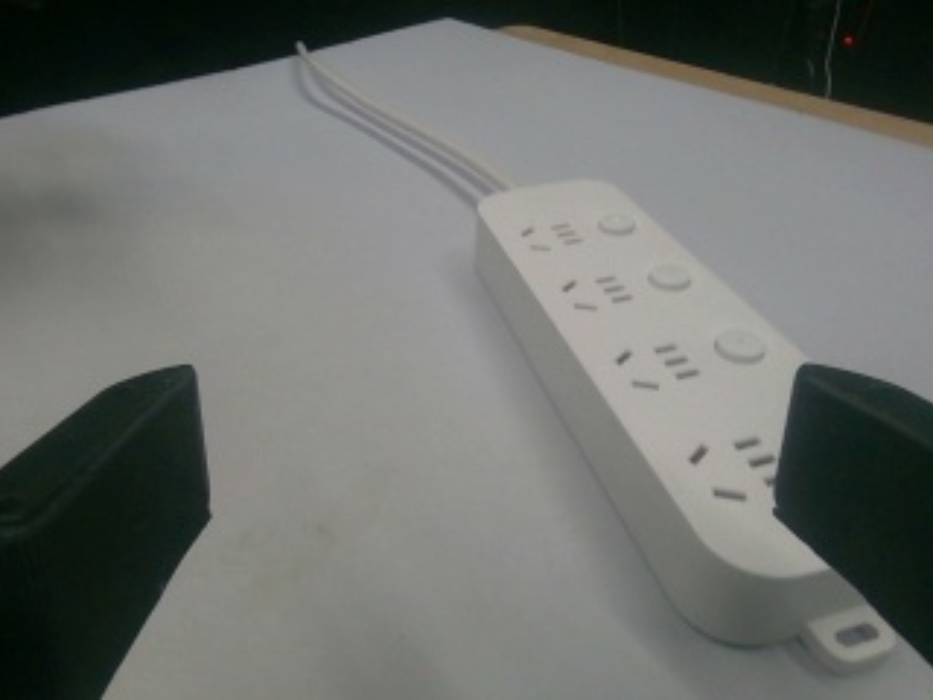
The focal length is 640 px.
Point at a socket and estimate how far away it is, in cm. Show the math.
Location: (666, 366)
Edges: (600, 477), (804, 357)
Span in pixels = sqrt((804 - 600)**2 + (477 - 357)**2) = 237 px
Physical span ~ 7.2 cm
Depth = focal length * physical span / span in pixels = 640 * 7.2 / 237 = 19.4 cm
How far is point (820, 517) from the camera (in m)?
0.086
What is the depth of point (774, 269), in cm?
28.5
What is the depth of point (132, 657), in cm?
16.2
